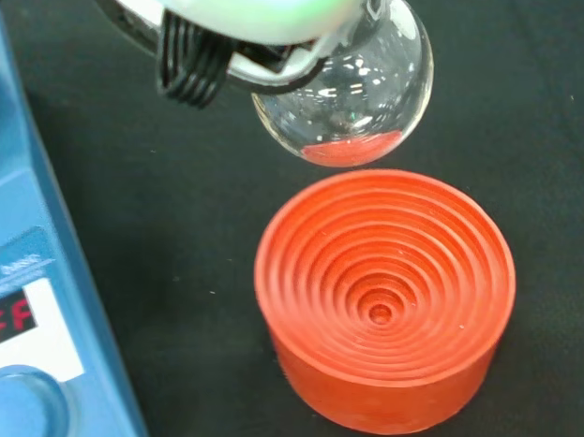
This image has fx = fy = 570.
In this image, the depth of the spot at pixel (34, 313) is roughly 21.3 cm.
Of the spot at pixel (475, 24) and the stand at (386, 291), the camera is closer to the stand at (386, 291).
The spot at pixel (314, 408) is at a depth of 23.3 cm.
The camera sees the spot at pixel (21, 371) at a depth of 20.3 cm.
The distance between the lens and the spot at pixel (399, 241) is 23.7 cm.
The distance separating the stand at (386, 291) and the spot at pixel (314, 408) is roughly 5.6 cm.
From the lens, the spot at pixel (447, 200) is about 23.4 cm away.
